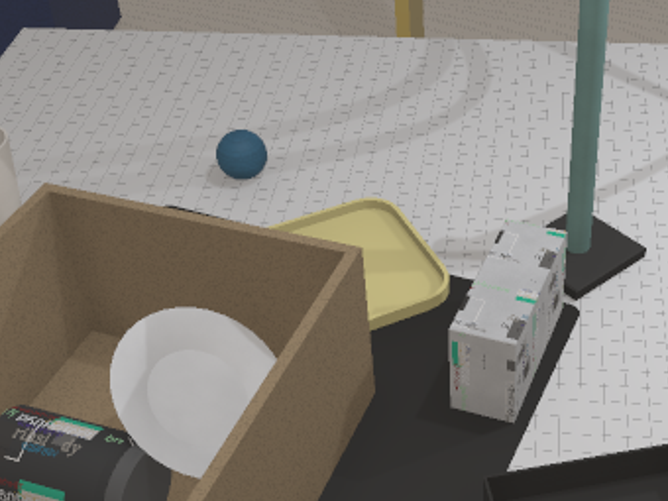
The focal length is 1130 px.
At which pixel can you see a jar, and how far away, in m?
[69,474], 0.876 m

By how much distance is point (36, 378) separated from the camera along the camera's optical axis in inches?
41.30

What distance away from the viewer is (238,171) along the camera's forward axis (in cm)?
126.9

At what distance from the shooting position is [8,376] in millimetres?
1011

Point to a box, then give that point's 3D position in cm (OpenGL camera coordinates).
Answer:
[507,321], at (14.6, -6.0, -93.9)

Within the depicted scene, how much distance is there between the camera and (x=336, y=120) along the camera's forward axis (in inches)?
54.39

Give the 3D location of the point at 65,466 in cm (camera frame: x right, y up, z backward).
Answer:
(-20.2, -16.5, -88.0)

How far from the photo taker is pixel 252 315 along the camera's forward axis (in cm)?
100.8

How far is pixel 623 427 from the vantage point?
3.157 ft

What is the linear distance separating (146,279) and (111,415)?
0.409 ft

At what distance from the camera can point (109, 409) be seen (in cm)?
103.4

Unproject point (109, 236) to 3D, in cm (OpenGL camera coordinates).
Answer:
(-19.6, 1.2, -101.9)

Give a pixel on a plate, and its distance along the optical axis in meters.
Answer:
(185, 384), 0.951 meters

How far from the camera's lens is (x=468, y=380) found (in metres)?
0.967
